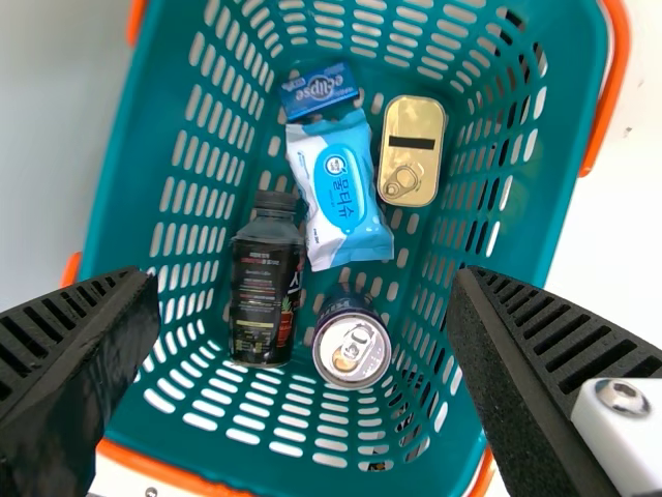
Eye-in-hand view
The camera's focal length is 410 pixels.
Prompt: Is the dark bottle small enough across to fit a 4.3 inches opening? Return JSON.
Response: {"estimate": true}

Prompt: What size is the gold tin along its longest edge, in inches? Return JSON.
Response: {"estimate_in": 3.9}

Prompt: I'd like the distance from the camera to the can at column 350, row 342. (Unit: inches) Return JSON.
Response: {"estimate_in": 10.9}

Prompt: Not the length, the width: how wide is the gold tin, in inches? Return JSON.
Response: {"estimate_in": 2.1}

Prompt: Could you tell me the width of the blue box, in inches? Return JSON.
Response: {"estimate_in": 1.4}

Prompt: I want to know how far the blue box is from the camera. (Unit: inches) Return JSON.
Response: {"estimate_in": 15.6}

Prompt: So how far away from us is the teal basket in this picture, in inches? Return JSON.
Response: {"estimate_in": 11.8}

